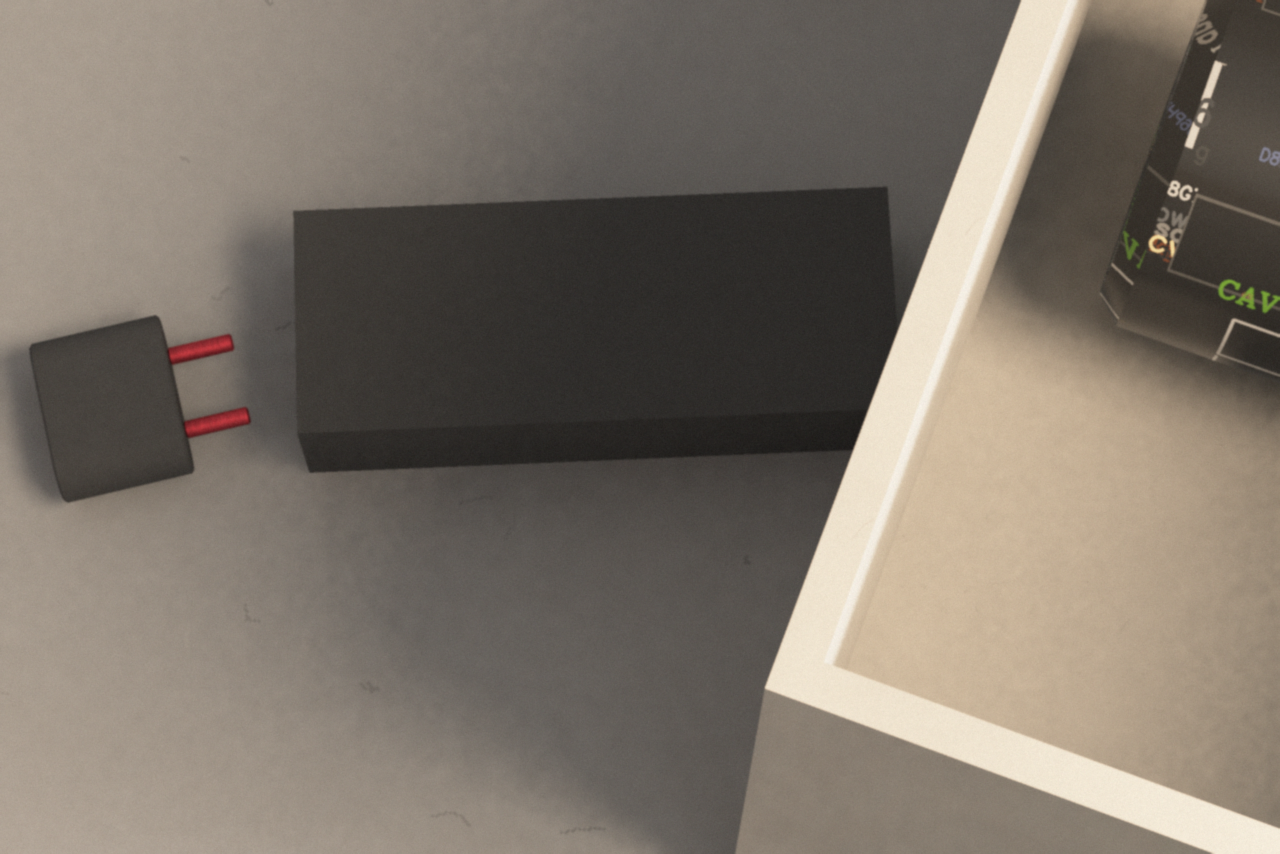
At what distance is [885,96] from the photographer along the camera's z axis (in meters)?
0.871

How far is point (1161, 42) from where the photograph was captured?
0.872 metres

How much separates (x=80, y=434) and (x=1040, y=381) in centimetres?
23.1

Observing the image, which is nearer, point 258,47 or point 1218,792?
point 1218,792

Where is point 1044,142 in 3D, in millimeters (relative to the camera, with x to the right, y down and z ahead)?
(100, -70, 865)

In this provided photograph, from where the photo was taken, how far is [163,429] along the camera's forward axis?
2.712 feet

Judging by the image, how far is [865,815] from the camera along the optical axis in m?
0.673

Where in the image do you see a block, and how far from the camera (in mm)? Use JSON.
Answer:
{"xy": [590, 328], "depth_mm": 818}

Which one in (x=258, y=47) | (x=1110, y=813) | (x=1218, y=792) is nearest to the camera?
(x=1110, y=813)

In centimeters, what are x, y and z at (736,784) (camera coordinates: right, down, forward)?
(2.3, 8.4, 82.1)

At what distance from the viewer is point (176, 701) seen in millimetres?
826

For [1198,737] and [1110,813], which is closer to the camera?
[1110,813]

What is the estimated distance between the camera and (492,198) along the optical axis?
0.863 m

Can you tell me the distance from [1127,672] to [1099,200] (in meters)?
0.119

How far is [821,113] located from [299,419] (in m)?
0.157

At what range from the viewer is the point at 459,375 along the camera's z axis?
2.673 feet

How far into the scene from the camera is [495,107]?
87.0 cm

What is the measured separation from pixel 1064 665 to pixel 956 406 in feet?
0.224
